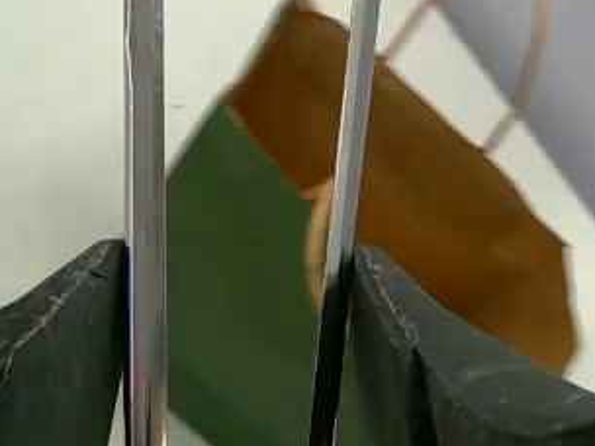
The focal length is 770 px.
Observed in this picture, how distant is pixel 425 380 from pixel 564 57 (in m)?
0.866

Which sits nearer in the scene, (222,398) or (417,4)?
(222,398)

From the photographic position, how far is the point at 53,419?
0.101m

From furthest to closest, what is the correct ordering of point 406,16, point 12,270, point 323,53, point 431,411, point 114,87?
point 406,16, point 114,87, point 12,270, point 323,53, point 431,411

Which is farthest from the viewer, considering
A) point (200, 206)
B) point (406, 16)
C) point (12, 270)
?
point (406, 16)

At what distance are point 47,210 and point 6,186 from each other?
37 mm

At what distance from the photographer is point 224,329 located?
45.4 cm

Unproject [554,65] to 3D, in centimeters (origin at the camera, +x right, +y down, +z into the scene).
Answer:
(29.6, -18.2, 88.7)

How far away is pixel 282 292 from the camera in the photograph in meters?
0.399

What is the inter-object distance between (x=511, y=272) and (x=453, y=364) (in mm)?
361

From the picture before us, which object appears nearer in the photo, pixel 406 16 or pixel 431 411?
pixel 431 411

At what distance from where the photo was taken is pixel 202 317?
46.1 cm

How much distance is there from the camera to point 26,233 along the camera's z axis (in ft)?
1.914

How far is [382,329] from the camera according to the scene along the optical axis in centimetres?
10.8

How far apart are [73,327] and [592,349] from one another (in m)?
0.718

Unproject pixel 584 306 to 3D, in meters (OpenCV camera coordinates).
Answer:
(0.282, 0.081, 0.773)

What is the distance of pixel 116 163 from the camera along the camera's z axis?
25.45 inches

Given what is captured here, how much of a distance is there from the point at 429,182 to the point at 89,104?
34.8 centimetres

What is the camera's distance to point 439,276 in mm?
472

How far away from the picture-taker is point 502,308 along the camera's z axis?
43.8cm

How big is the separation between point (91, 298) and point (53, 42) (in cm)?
62.0

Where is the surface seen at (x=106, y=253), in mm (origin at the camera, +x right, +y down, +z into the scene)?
(-35, 5, 138)

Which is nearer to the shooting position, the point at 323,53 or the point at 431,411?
the point at 431,411
